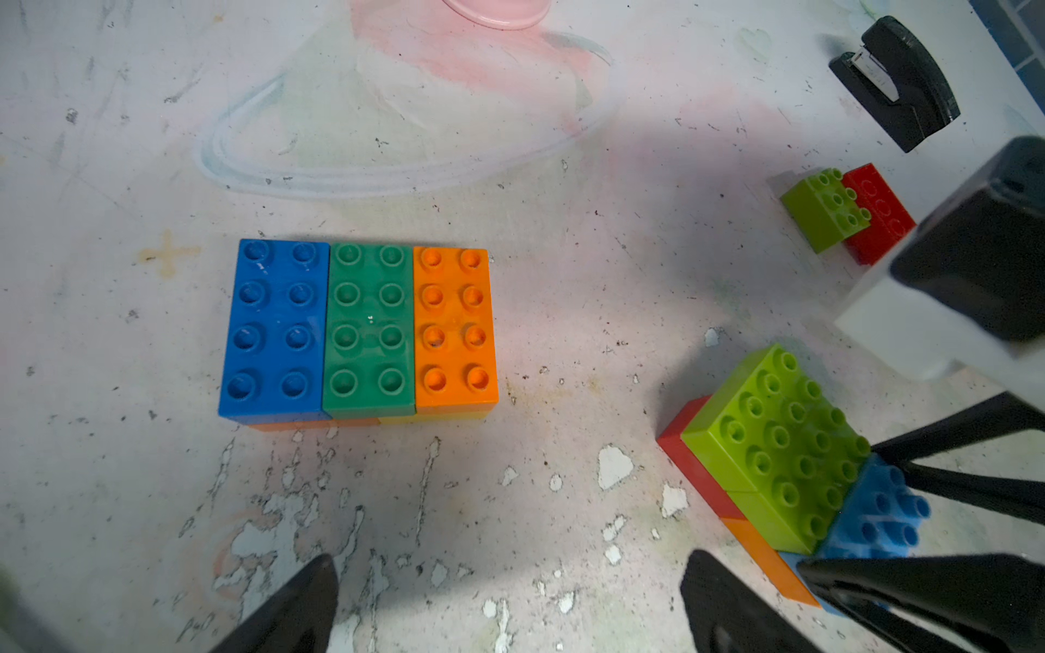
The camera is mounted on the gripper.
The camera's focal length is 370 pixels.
Measured from the camera, the loose red brick at [879, 215] is 25cm away.
The actual length of the black stapler at [898, 80] is close to 10cm.
The depth of the green brick at [367, 333] is 14cm.
